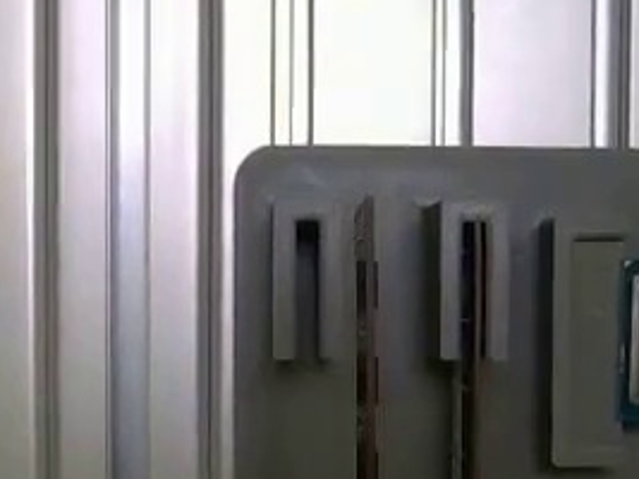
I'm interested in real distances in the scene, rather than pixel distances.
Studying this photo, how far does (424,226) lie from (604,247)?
4.1cm

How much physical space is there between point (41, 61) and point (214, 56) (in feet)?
0.136

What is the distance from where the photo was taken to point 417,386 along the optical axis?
0.733 feet

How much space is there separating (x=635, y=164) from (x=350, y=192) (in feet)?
0.226

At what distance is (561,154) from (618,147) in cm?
1.7

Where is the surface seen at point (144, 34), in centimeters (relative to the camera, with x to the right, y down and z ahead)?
(-4.2, -4.9, 23.2)

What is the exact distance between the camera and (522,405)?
0.735 ft

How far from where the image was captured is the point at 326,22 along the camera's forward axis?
0.234 m

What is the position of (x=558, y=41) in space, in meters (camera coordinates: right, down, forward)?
(0.058, -0.048, 0.237)

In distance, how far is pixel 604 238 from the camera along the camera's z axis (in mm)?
219

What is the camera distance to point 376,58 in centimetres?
23.4

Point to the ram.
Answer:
[367, 413]

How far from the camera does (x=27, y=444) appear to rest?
22.3 cm

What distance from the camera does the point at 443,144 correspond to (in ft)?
0.764

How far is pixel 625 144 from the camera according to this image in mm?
236
